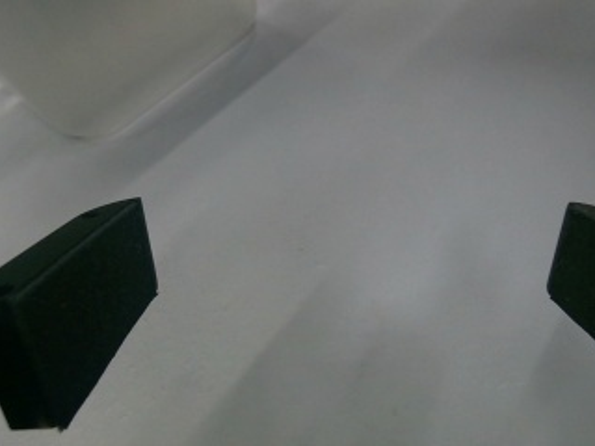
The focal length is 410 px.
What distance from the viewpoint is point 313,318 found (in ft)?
0.453

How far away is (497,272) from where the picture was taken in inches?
5.30

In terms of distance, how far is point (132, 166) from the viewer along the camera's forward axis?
0.196 meters

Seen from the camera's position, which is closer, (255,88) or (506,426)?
(506,426)

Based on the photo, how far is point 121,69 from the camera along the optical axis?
193 millimetres

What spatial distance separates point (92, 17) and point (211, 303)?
0.127m

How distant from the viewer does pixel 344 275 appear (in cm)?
14.5

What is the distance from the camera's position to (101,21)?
0.173 meters

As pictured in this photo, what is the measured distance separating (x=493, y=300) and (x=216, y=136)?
14.1 cm

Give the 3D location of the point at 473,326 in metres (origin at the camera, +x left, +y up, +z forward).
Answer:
(-0.057, -0.033, 0.127)

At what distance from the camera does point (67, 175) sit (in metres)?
0.201

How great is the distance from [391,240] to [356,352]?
43mm

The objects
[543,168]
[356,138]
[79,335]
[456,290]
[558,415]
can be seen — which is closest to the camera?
[79,335]

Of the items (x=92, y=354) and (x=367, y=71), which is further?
(x=367, y=71)

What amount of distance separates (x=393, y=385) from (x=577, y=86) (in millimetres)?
159

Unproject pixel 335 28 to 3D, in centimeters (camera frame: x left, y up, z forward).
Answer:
(-2.2, 11.2, 23.1)

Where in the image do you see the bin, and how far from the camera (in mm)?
(105, 64), 186 mm

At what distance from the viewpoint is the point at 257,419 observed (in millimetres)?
124
